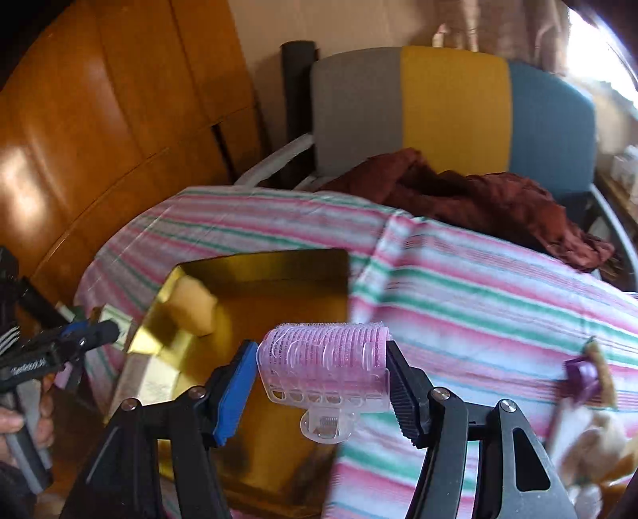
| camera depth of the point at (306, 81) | 81.1 cm |
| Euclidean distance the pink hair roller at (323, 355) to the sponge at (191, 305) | 23.2 cm |
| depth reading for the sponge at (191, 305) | 28.1 cm |
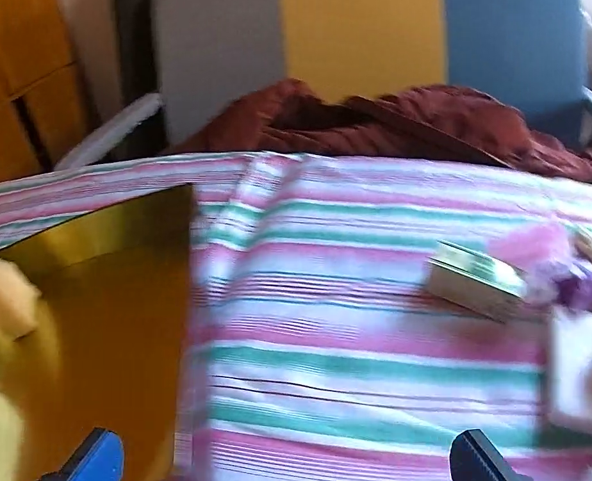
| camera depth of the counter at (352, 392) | 22.7 cm |
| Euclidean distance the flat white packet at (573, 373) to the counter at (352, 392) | 14.8 cm |
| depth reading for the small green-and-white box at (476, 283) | 25.5 cm |
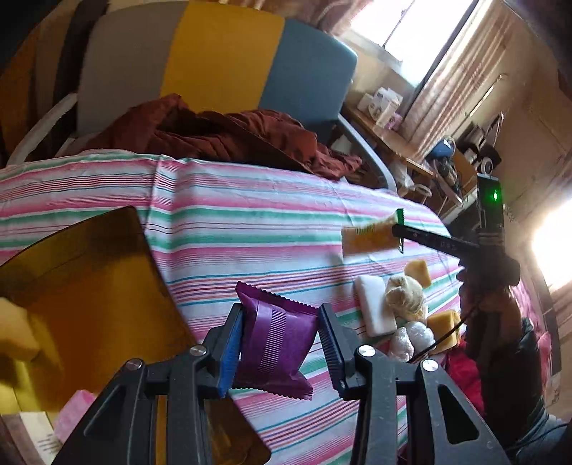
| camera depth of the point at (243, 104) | 74.5 cm |
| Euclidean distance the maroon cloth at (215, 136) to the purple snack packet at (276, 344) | 44.7 cm |
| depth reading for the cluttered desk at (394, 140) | 106.9 cm |
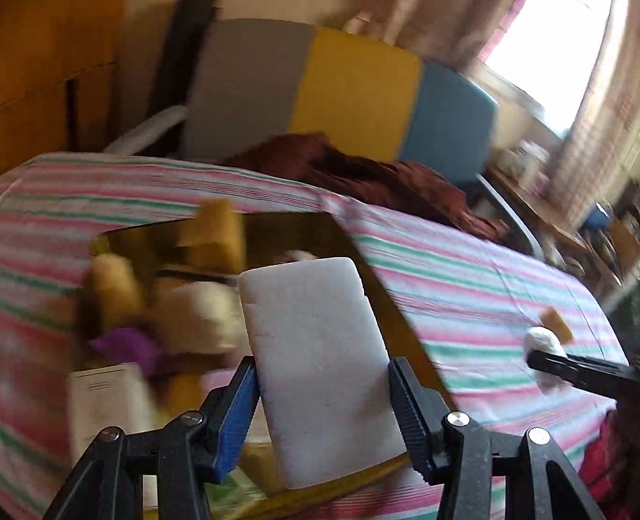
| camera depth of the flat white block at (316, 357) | 11.4 cm |
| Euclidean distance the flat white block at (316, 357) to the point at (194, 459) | 6.6 cm |
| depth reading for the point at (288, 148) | 59.5 cm |
